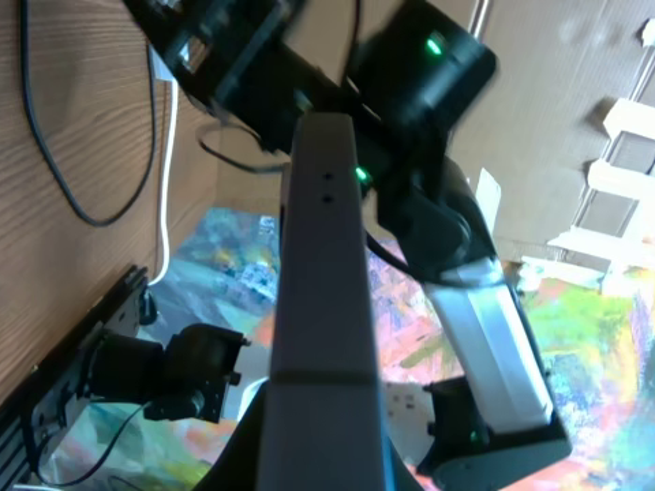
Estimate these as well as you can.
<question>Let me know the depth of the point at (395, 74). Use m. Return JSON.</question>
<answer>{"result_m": 0.256}</answer>
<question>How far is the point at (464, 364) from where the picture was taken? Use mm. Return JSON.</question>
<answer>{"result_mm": 370}</answer>
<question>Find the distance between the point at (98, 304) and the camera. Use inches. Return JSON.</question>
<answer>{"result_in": 18.6}</answer>
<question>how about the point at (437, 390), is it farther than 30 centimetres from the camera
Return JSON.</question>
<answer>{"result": true}</answer>
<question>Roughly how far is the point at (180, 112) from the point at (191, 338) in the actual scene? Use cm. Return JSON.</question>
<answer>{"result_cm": 35.8}</answer>
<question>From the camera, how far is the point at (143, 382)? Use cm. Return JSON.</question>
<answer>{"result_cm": 40.5}</answer>
